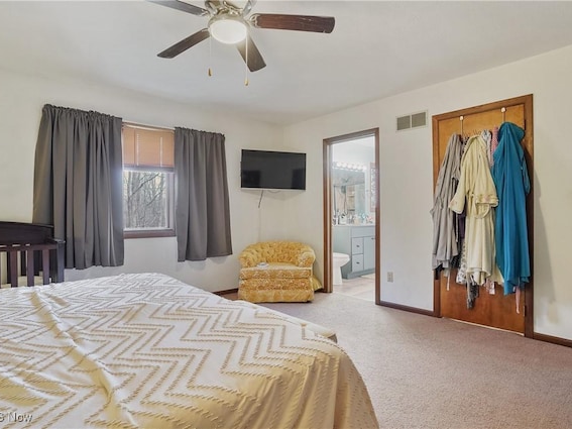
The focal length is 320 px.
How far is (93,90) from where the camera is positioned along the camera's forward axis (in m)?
3.40

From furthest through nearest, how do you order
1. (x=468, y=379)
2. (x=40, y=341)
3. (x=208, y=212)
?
(x=208, y=212) > (x=468, y=379) > (x=40, y=341)

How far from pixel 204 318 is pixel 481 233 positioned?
8.22 feet

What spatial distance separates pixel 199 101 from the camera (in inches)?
152

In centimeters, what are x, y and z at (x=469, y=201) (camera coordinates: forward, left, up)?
(284, -168, 12)

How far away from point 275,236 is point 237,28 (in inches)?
133

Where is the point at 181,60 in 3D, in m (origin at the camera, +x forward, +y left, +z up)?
(2.81, 0.91, 1.35)

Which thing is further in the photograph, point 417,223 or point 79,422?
point 417,223

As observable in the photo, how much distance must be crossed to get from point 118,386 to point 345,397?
678mm

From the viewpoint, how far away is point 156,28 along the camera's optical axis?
2323 mm

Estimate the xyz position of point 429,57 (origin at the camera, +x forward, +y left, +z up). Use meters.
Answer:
(2.66, -1.22, 1.34)

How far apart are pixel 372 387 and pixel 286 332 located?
1.18m

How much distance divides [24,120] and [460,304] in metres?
4.53

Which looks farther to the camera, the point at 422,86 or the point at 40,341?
the point at 422,86

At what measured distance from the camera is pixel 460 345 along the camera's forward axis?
8.30 feet

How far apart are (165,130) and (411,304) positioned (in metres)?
3.49

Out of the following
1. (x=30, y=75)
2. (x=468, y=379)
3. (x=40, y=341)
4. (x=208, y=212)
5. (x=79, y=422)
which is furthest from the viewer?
(x=208, y=212)

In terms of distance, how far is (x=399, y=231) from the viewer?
3.54 metres

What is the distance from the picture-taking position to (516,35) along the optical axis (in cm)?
232

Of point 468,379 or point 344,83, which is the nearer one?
point 468,379

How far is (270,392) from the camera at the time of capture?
2.84 feet

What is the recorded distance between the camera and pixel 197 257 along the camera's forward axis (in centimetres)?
399

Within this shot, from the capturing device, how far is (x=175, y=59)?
279 centimetres
